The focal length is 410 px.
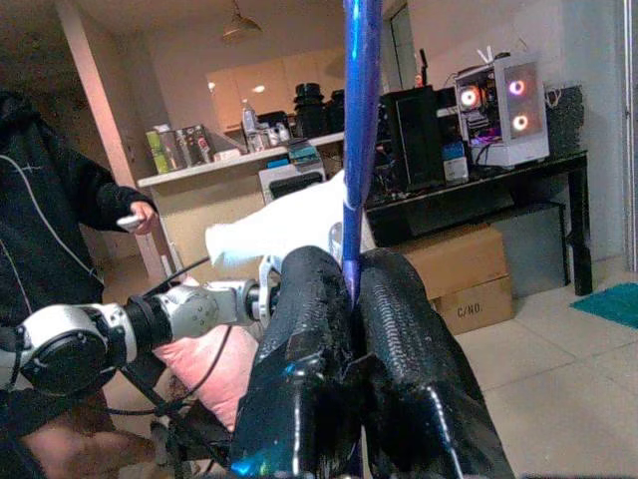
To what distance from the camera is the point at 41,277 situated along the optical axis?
916 mm

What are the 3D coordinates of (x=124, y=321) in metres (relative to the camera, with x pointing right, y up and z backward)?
(-0.208, -0.091, -0.427)

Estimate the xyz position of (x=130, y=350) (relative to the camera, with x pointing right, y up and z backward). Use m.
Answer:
(-0.202, -0.122, -0.427)

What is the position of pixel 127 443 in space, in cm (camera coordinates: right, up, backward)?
(-52.1, -56.3, -108.8)

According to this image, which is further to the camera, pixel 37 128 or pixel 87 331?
pixel 37 128

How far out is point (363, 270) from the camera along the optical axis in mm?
83

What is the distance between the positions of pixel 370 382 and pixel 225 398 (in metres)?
0.972

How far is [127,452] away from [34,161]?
0.787 meters

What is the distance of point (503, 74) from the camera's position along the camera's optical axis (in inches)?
57.34

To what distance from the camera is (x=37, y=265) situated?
91.2 centimetres

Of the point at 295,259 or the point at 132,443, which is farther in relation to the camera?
the point at 132,443

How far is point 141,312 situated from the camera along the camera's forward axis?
1.456ft

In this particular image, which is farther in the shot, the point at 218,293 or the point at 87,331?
the point at 218,293

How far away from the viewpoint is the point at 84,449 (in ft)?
3.253

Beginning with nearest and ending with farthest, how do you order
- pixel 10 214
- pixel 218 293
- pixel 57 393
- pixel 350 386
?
pixel 350 386 → pixel 57 393 → pixel 218 293 → pixel 10 214

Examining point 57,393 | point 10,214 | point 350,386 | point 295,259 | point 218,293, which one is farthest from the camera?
point 10,214

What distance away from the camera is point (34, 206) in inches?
36.43

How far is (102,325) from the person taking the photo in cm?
41.3

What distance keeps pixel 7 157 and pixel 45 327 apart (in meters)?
0.743

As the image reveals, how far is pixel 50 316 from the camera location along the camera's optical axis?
0.386m

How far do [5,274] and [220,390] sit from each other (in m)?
0.539

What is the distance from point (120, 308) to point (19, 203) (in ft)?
2.224

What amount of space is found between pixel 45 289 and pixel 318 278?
3.465 feet
